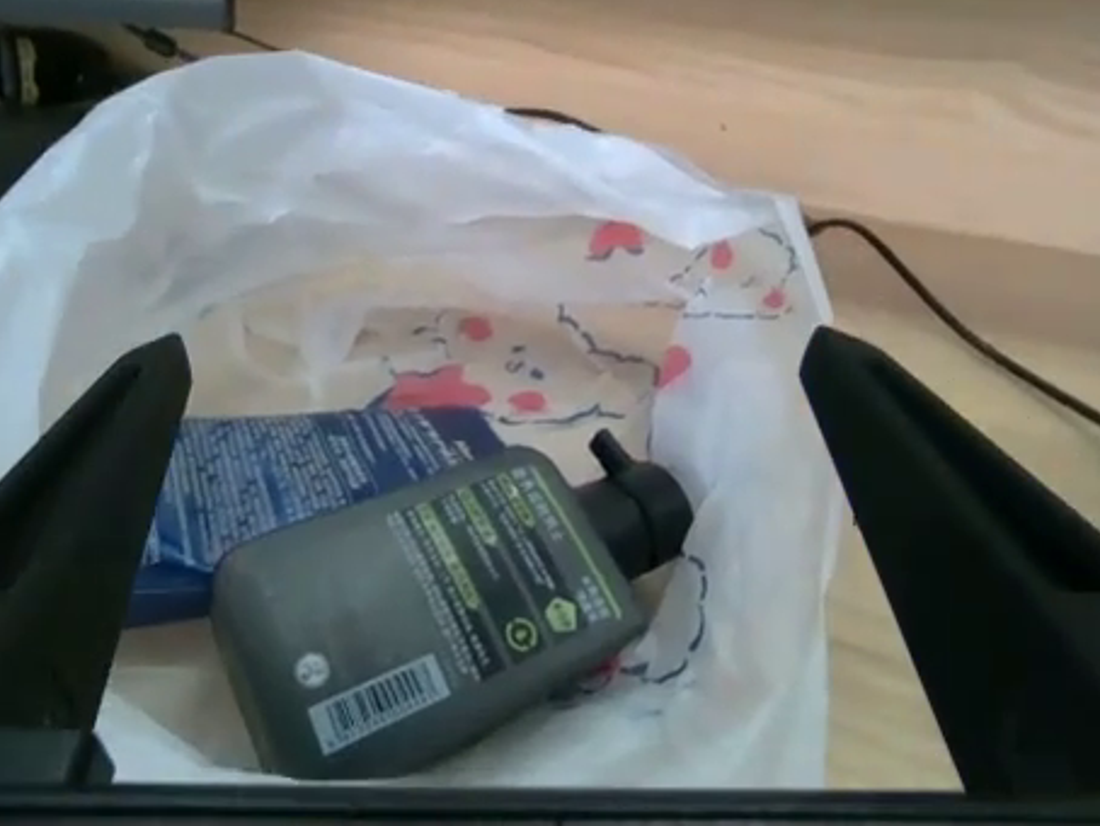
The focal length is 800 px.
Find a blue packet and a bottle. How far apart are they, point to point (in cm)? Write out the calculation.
Blue packet: pixel (265, 473), depth ≈ 25.0 cm
Bottle: pixel (427, 606), depth ≈ 19.5 cm
Offset across the image ≈ 5.9 cm
Depth offset = 25.0 − 19.5 = 5.5 cm
Distance = √(offset across the image² + depth offset²) = √(5.9² + 5.5²) = 8.1 cm
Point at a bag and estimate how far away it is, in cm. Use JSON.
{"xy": [400, 248], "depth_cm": 36.6}
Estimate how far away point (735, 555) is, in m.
0.224
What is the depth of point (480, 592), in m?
0.201
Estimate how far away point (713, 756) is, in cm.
18.3
